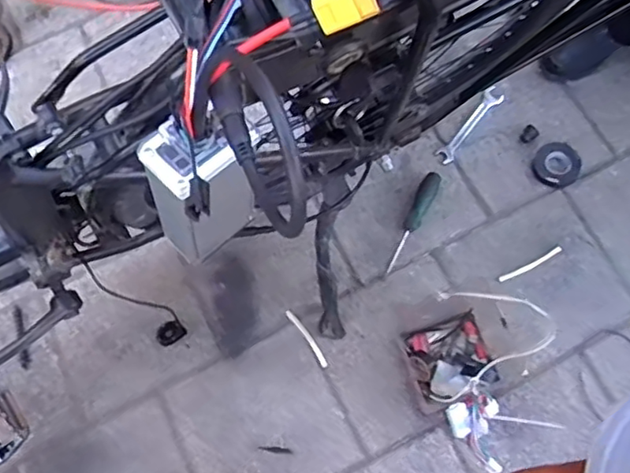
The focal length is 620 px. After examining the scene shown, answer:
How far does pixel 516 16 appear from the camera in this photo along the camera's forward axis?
2.585 ft

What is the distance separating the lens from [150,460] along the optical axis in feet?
3.15

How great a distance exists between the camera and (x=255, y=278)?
41.49 inches

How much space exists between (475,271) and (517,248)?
80 mm

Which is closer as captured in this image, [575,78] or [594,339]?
[594,339]

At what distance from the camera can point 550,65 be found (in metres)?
1.06

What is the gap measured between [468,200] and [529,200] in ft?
0.34

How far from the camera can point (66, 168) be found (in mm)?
496

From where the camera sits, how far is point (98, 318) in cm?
105.1

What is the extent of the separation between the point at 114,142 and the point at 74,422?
0.63 meters

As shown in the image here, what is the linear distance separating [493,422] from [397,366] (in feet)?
0.55

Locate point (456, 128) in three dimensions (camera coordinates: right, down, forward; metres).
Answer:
(0.250, -0.191, 1.084)

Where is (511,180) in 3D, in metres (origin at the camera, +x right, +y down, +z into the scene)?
(0.337, -0.097, 1.051)

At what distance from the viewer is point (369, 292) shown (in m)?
1.01

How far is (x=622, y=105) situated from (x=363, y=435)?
2.320 ft

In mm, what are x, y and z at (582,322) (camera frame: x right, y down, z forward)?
(424, 137, 960)

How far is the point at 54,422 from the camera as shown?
3.278ft

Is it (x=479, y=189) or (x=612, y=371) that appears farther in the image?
(x=479, y=189)

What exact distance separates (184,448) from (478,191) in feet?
2.08

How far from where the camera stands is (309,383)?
3.228 ft
